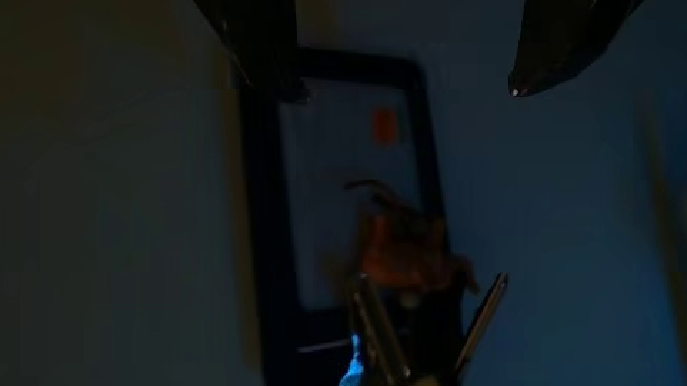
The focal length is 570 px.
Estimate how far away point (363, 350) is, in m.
0.137
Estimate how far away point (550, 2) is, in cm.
8.6
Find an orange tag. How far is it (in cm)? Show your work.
Pixel: (384, 125)
Opposite edges: (386, 107), (386, 145)
Size in pixels = 145 - 107 = 38 px
True size ≈ 1.2 cm
Distance = focal length × true size / size in pixels = 570 × 1.2 / 38 = 18.0 cm
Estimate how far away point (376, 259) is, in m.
0.147
